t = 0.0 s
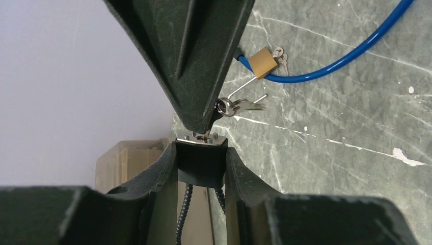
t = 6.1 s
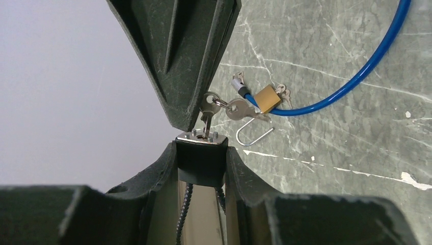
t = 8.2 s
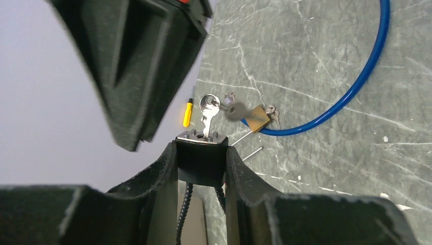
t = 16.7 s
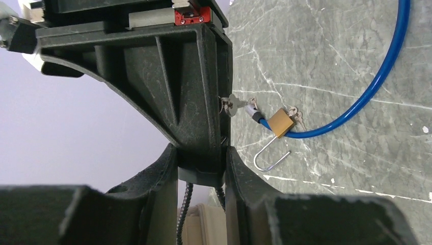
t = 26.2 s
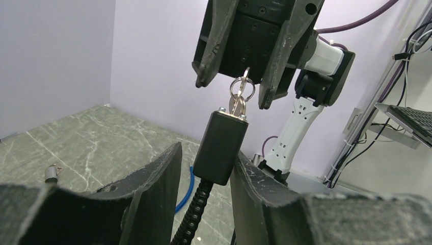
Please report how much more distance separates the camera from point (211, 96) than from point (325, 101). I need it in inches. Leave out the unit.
15.1
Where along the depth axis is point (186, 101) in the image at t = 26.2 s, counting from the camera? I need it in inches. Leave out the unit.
36.2
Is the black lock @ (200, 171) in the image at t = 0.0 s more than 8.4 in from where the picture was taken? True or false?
False.
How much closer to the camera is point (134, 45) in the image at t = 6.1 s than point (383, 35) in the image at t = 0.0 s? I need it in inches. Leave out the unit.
6.9
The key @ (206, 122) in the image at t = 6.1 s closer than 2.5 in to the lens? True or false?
False.
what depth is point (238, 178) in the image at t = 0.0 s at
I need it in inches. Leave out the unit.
3.5
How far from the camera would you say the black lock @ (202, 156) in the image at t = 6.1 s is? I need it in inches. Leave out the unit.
5.4
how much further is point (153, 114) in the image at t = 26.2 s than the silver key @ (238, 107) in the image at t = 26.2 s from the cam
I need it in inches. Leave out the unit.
34.7
